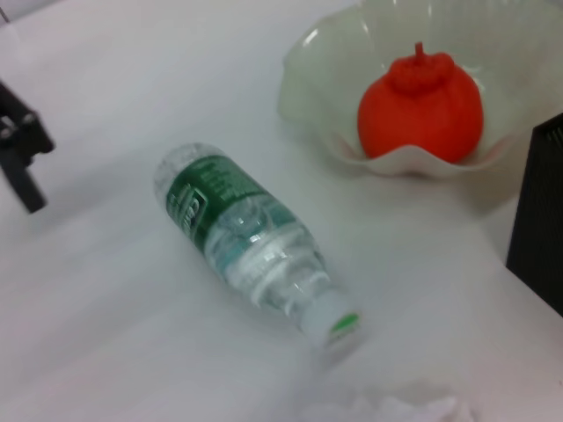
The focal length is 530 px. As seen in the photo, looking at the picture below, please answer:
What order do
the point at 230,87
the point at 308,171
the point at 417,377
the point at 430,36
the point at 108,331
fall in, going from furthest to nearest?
the point at 230,87, the point at 430,36, the point at 308,171, the point at 108,331, the point at 417,377

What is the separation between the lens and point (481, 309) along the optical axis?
31.1 centimetres

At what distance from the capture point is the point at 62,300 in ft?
1.238

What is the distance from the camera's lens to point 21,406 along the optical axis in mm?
328

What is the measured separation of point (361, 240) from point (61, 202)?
256mm

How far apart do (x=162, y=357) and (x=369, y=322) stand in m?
0.129

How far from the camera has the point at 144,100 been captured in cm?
52.6

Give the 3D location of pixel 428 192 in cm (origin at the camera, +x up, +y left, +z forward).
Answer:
(1.3, -9.9, 37.5)

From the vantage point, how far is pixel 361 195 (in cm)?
38.6

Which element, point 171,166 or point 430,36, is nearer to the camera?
point 171,166

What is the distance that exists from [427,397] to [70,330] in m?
0.232

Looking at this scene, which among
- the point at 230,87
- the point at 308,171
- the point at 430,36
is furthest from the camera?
the point at 230,87

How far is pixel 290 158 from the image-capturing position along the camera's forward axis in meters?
0.428

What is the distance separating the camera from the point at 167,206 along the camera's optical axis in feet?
1.175

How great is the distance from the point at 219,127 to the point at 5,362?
24.5 cm

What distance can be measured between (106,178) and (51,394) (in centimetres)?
19.0

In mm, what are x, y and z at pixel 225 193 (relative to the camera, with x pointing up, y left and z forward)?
(11, 38, 324)

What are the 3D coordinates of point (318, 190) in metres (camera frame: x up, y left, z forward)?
(0.016, -0.024, 0.398)

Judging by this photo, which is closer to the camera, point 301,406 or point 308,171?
point 301,406

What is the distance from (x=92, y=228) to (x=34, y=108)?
211 millimetres

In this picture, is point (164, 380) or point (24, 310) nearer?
point (164, 380)

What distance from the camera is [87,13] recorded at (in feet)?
2.237

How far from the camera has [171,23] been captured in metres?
0.621
